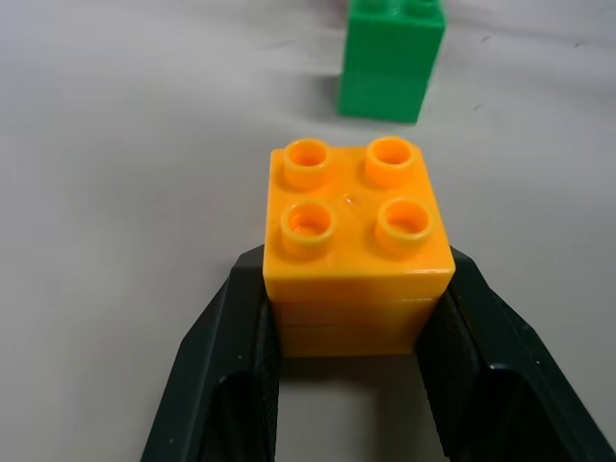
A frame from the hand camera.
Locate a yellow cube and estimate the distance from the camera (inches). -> (354, 245), 2.7 inches
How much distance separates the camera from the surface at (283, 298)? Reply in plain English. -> Relative to the camera, the surface at (283, 298) sits at a depth of 2.7 inches.
